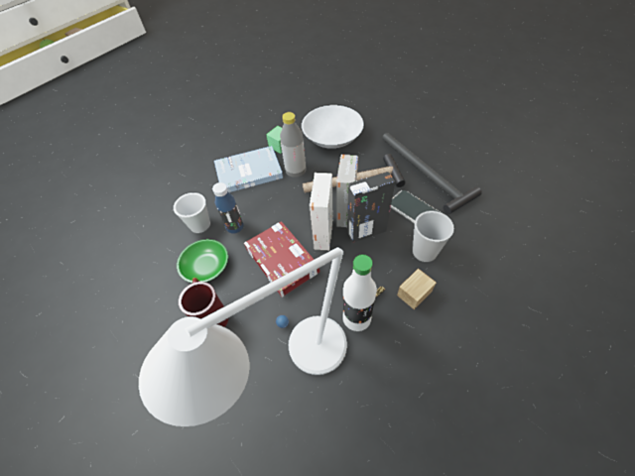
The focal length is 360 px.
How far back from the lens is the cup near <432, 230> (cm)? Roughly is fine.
84 centimetres.
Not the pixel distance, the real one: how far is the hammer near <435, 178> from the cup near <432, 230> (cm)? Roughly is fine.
Around 20 centimetres.
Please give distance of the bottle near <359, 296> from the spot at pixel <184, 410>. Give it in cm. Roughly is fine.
They're about 34 centimetres apart.
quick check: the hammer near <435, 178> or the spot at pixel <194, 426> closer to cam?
Looks like the spot at pixel <194, 426>.
